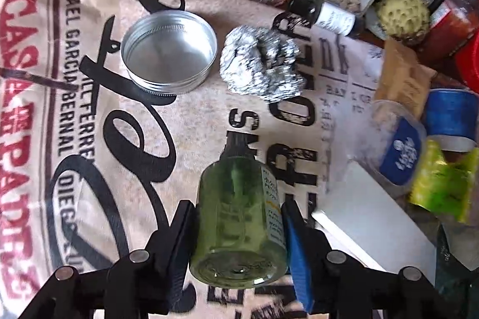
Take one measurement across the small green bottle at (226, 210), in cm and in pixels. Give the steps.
True size: about 3.5 cm
Endpoints: (197, 207), (281, 216)
Size in the image = sqrt((281 - 197)^2 + (216 - 207)^2) = 84 px
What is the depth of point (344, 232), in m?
0.150
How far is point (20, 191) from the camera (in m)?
0.129
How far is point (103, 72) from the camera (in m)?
0.170
